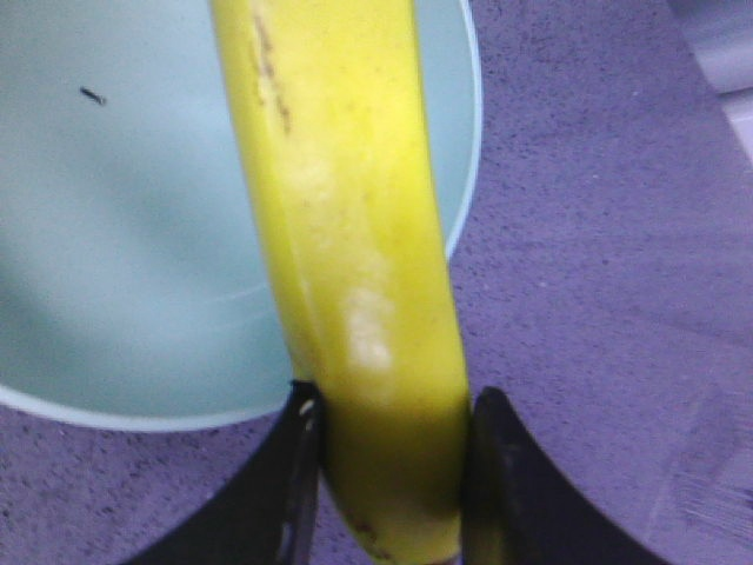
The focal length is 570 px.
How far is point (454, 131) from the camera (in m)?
0.215
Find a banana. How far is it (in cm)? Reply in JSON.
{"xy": [322, 73], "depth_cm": 9.3}
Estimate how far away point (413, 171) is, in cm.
10.0
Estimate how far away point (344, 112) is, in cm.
9.4
